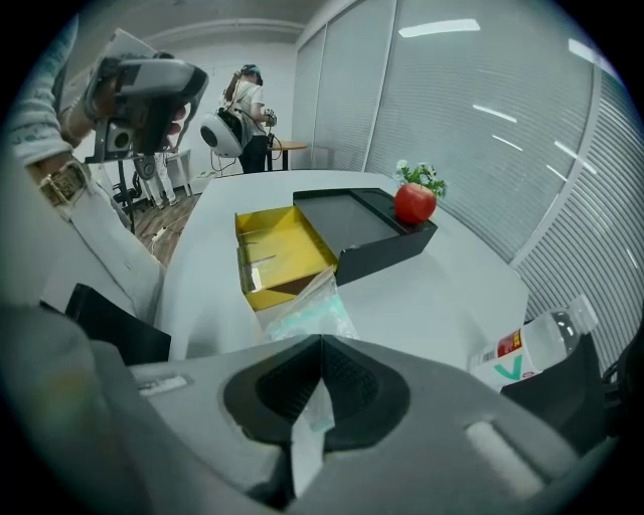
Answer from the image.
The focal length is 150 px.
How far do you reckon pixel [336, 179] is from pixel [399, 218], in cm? 47.6 cm
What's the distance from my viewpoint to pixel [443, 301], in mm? 240 mm
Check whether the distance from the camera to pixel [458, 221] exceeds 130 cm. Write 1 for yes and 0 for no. 0
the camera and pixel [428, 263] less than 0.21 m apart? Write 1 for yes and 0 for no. 0
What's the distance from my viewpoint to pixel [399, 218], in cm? 27.9 cm
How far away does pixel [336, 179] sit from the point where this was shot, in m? 0.649 m
